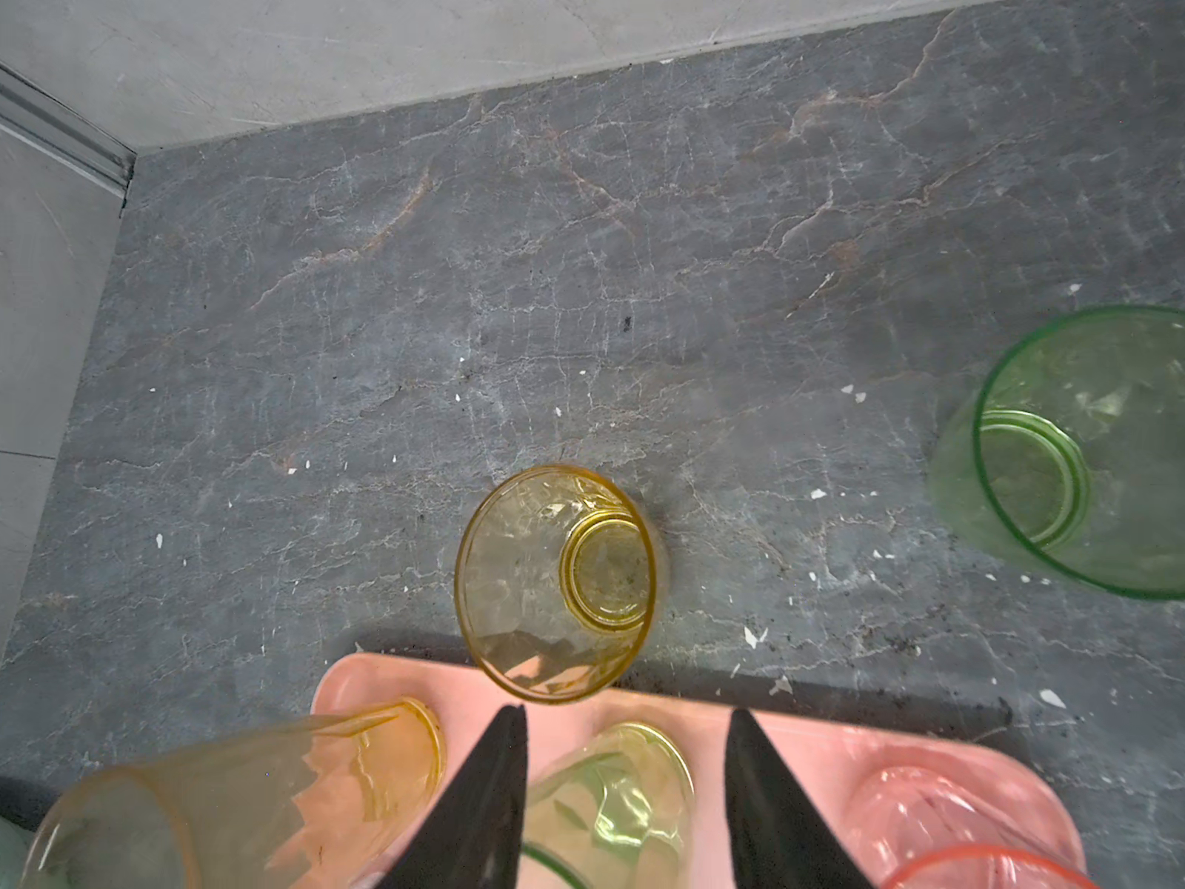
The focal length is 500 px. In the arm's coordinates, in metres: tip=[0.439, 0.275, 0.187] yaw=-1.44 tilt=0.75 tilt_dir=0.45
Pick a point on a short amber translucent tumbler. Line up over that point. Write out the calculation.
Short amber translucent tumbler: at (559, 575)
Where the gripper would land: (713, 630)
Error right in the picture ≈ -0.084 m
Error up in the picture ≈ 0.026 m
Picture right, in the arm's axes = (cos(yaw), sin(yaw)) = (cos(-1.44), sin(-1.44)) = (0.130, -0.991)
Picture up, in the arm's axes = (-sin(yaw), cos(yaw)) = (0.991, 0.130)
Move = error right * picture right + error up * picture up = -0.084 * (0.130, -0.991) + 0.026 * (0.991, 0.130) = (0.015, 0.087) m
Goal = tip + move = (0.439, 0.275) + (0.015, 0.087) = (0.454, 0.362) m
Length of the move = sqrt(0.015^2 + 0.087^2) = 0.088 m
Lined up before moving (within 0.02 m)? 0.088 >= 0.02, so no
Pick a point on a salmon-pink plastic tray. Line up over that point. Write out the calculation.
Salmon-pink plastic tray: at (830, 754)
Where the gripper would land: (713, 630)
Error right in the picture ≈ 0.051 m
Error up in the picture ≈ -0.049 m
Picture right, in the arm's axes = (cos(yaw), sin(yaw)) = (cos(-1.44), sin(-1.44)) = (0.130, -0.991)
Picture up, in the arm's axes = (-sin(yaw), cos(yaw)) = (0.991, 0.130)
Move = error right * picture right + error up * picture up = 0.051 * (0.130, -0.991) + (-0.049) * (0.991, 0.130) = (-0.042, -0.057) m
Goal = tip + move = (0.439, 0.275) + (-0.042, -0.057) = (0.397, 0.218) m
Length of the move = sqrt((-0.042)^2 + (-0.057)^2) = 0.071 m
Lined up before moving (within 0.02 m)? 0.071 >= 0.02, so no
